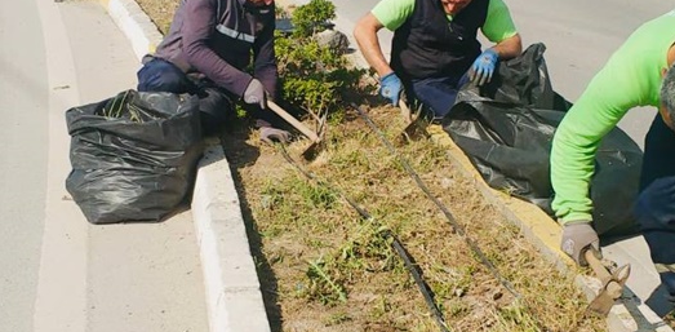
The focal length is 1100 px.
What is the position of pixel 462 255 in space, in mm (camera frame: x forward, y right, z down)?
(4523, 516, 366)

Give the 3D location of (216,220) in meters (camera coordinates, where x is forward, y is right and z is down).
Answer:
(4.67, -0.51, 0.23)

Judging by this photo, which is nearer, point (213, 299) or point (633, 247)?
point (213, 299)

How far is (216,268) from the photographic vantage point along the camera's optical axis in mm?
4267

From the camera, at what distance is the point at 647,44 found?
3339 mm

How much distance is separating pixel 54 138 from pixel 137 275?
6.90ft

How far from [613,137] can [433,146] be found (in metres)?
1.04

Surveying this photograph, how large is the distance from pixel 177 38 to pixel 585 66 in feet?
11.0

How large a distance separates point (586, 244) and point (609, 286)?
0.17 meters

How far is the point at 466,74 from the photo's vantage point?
5.83 m

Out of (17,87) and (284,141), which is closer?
(284,141)

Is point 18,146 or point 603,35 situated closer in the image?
point 18,146

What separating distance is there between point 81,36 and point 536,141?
17.3ft

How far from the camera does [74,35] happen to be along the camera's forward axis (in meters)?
9.27

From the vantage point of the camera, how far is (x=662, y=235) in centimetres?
388

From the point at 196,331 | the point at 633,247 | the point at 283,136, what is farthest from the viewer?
the point at 283,136

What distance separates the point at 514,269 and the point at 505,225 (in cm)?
48

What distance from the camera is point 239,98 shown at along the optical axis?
19.5 ft

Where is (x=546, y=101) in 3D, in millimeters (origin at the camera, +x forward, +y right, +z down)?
(5386, 1031, -318)

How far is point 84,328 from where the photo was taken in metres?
4.23

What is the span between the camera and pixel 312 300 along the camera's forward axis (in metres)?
4.18

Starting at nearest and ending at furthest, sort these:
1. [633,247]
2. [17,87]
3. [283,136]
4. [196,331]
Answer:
[196,331], [633,247], [283,136], [17,87]

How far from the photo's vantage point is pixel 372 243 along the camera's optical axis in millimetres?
4577
